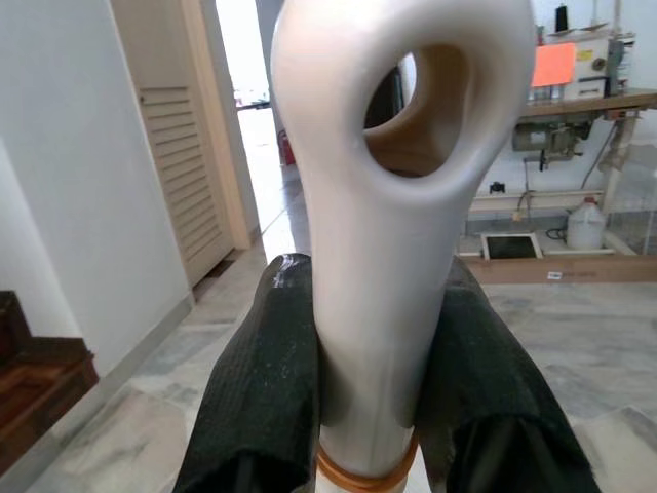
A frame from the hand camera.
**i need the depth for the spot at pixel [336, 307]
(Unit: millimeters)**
62 millimeters

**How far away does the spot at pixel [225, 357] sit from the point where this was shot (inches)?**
2.6 inches

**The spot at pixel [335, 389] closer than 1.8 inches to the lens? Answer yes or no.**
No

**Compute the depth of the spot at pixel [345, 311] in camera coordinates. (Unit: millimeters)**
61 millimeters

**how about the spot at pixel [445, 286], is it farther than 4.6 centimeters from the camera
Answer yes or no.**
Yes

